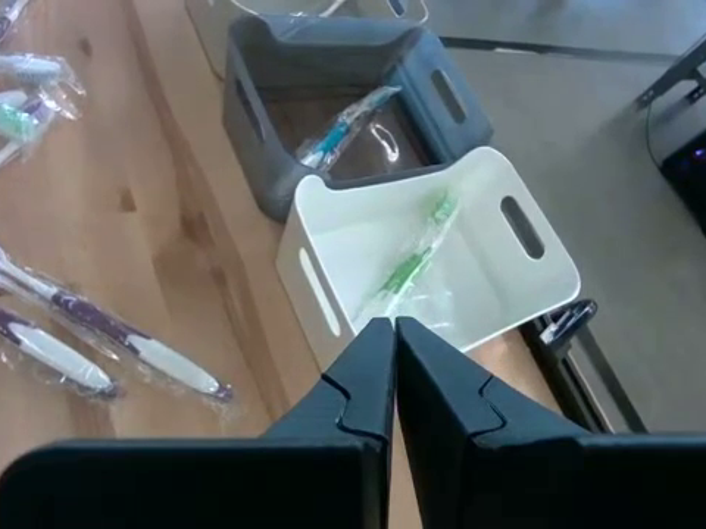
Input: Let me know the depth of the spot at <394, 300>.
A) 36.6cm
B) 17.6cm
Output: A) 36.6cm
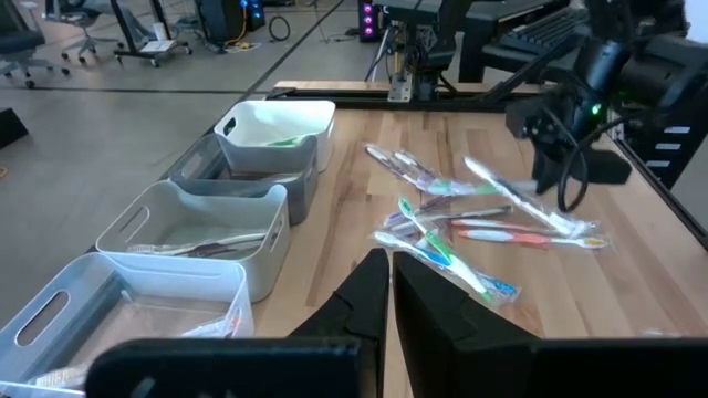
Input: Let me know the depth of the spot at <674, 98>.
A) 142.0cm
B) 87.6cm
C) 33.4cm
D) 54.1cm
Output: C) 33.4cm
